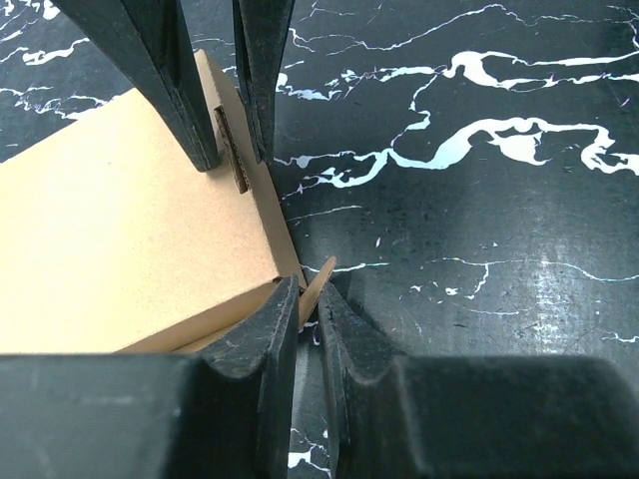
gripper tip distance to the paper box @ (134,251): 77 mm.
